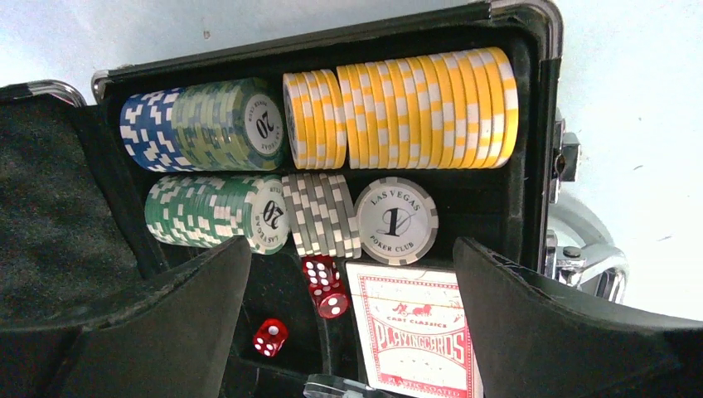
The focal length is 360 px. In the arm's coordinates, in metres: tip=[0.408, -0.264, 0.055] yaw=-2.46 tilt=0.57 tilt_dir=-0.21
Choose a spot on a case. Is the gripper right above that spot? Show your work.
Case: pixel (492, 201)
Where the gripper would land: (348, 241)
Gap right in the picture ≈ 0.054 m
Gap up in the picture ≈ 0.018 m
Picture right, in the arm's axes = (cos(yaw), sin(yaw)) = (cos(-2.46), sin(-2.46)) = (-0.777, -0.630)
Picture up, in the arm's axes = (-sin(yaw), cos(yaw)) = (0.630, -0.777)
Move = gap right * picture right + gap up * picture up = 0.054 * (-0.777, -0.630) + 0.018 * (0.630, -0.777) = (-0.031, -0.048) m
New position = tip + move = (0.408, -0.264) + (-0.031, -0.048) = (0.377, -0.312) m
Length of the move = sqrt((-0.031)^2 + (-0.048)^2) = 0.057 m
Lined up (within 0.02 m)? 0.057 >= 0.02, so no
